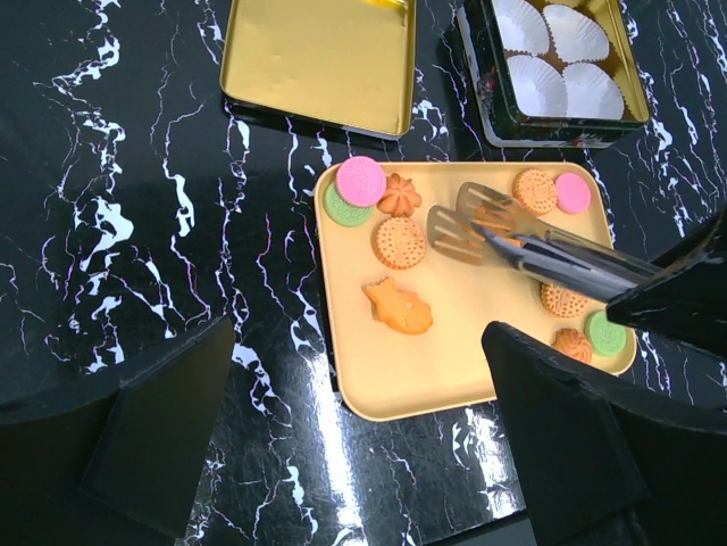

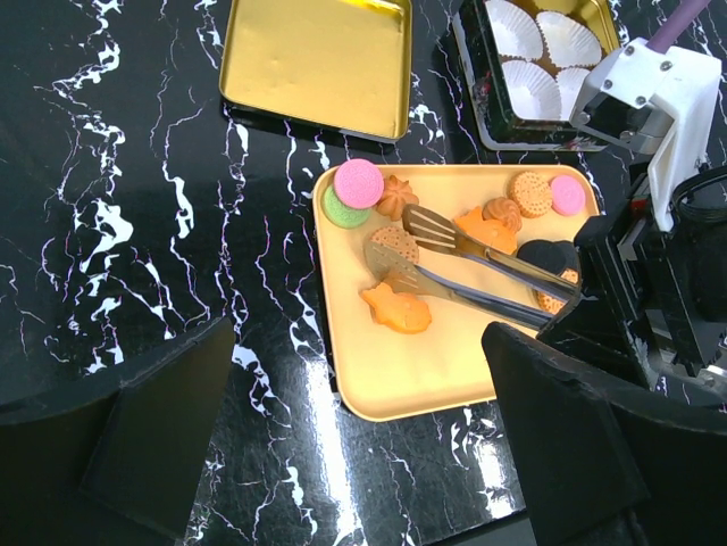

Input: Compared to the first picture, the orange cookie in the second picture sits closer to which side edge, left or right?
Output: right
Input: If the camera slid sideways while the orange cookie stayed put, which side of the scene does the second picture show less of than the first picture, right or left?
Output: right
